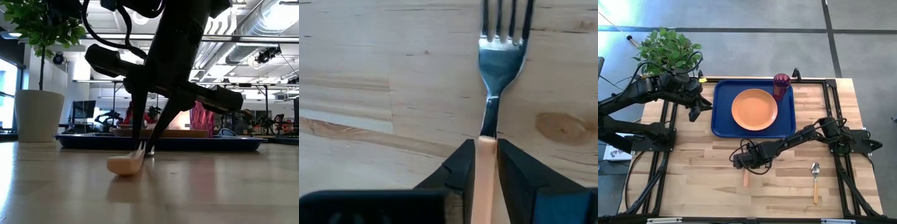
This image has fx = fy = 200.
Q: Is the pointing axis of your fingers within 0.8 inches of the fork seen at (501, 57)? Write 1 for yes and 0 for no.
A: 0
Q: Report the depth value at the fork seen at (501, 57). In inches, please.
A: Looks like 4.0 inches.
